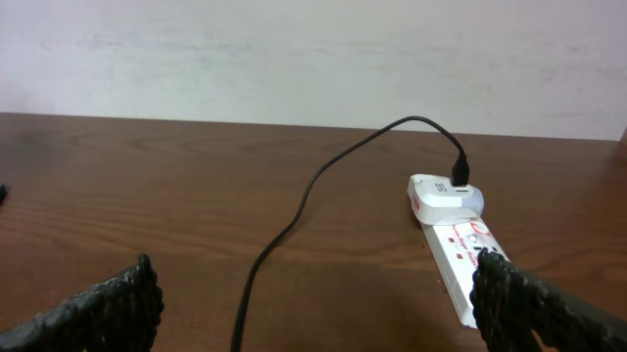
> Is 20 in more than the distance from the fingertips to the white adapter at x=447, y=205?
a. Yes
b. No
a
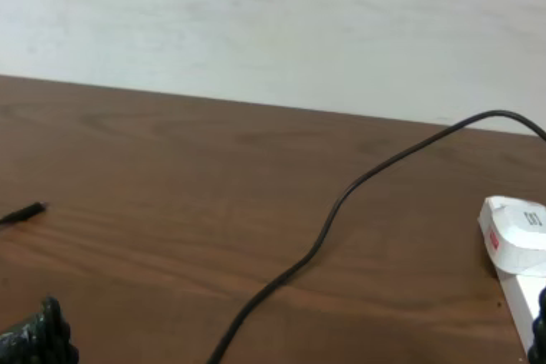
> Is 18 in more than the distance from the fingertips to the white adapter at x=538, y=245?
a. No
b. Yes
b
